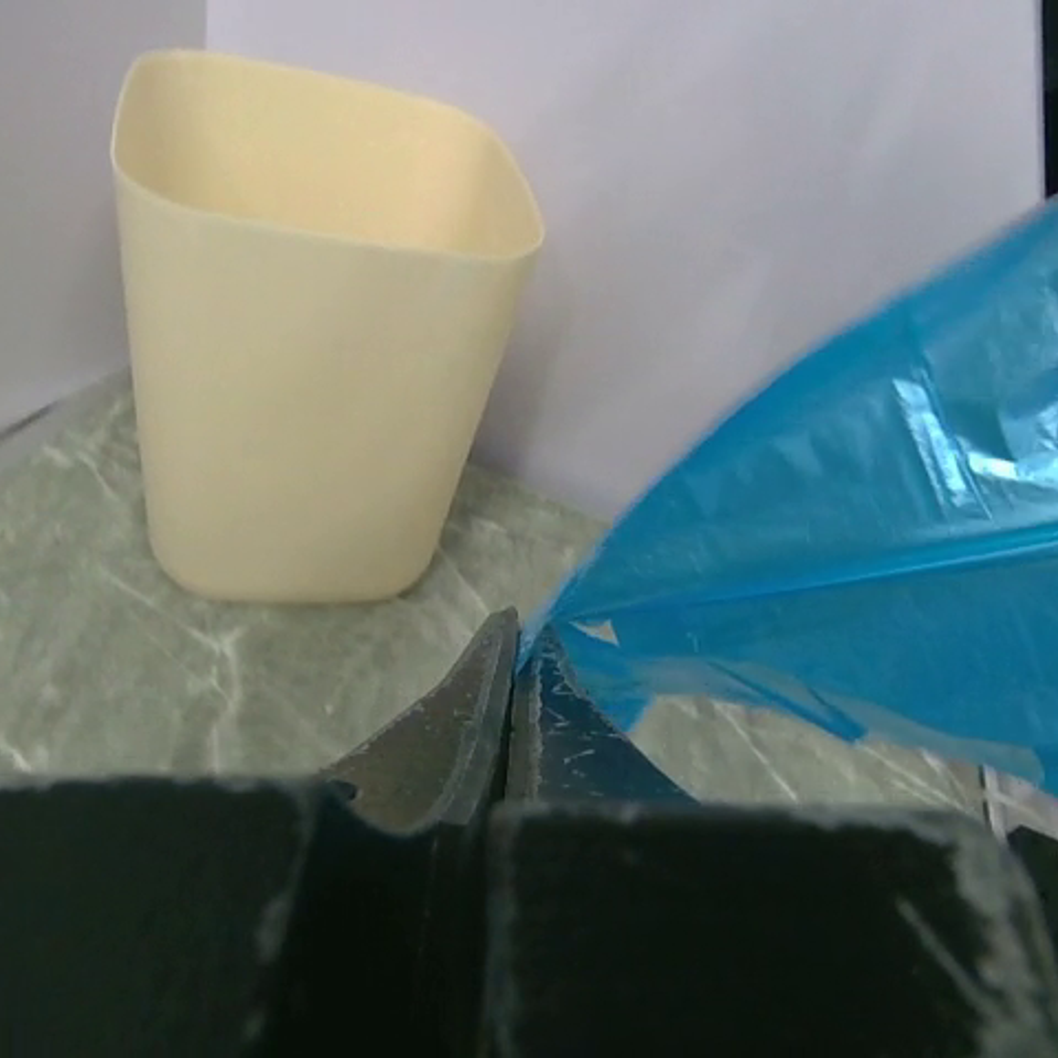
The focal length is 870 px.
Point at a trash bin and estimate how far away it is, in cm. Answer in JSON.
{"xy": [311, 439], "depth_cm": 45.3}
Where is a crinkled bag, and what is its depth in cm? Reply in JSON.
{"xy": [964, 541], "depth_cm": 12.6}
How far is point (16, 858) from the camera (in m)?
0.033
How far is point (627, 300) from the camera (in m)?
0.635
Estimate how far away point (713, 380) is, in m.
0.655
